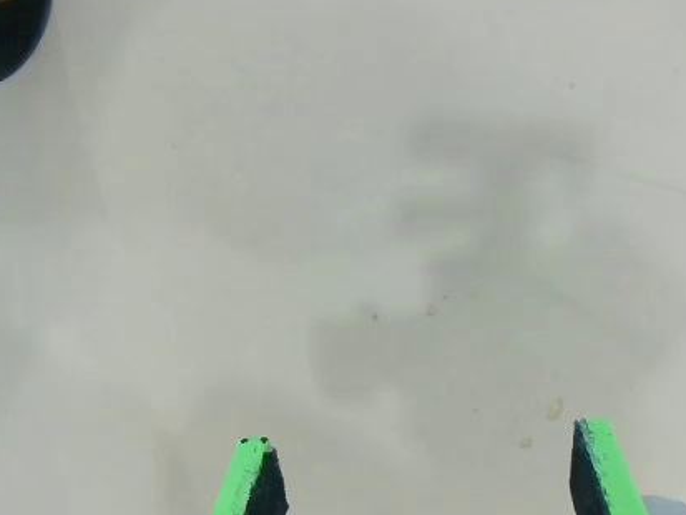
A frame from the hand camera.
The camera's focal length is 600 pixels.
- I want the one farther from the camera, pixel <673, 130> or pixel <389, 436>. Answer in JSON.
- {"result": "pixel <389, 436>"}
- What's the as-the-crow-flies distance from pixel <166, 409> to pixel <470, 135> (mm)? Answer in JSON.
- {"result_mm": 207}
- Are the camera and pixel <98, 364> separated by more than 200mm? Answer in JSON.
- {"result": true}
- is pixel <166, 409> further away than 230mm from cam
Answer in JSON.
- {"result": true}
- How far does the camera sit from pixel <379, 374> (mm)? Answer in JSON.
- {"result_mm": 286}
